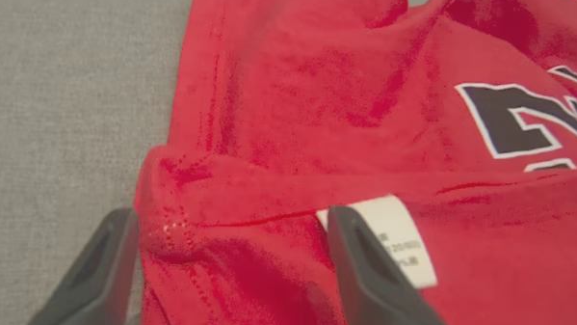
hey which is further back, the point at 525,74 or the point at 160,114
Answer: The point at 525,74.
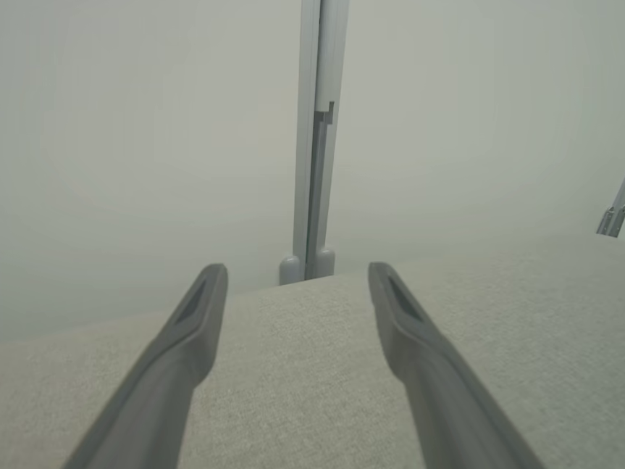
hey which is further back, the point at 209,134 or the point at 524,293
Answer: The point at 209,134.
